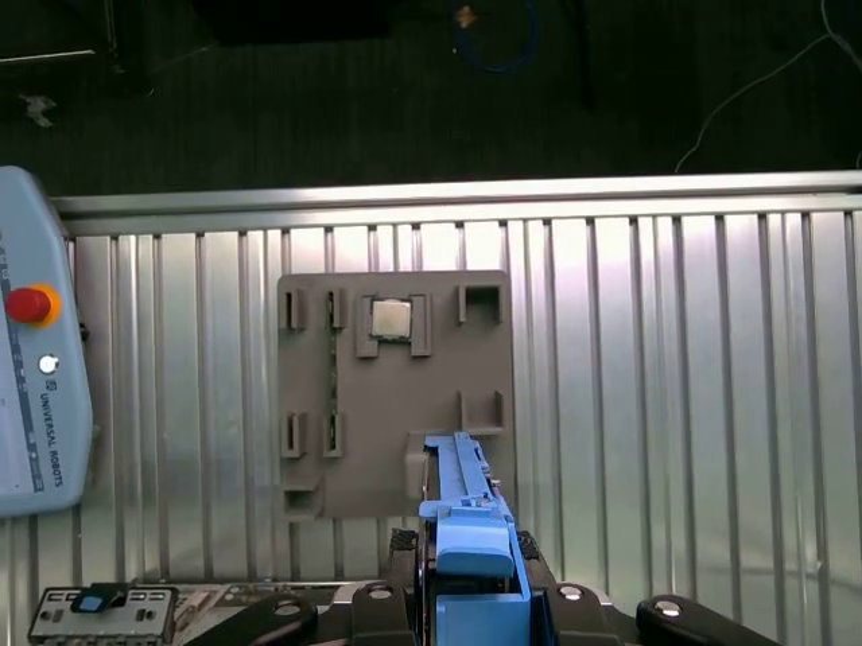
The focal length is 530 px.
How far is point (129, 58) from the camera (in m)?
1.296
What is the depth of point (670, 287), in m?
0.484
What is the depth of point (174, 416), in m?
0.479
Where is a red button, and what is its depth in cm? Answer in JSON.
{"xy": [28, 306], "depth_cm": 42.4}
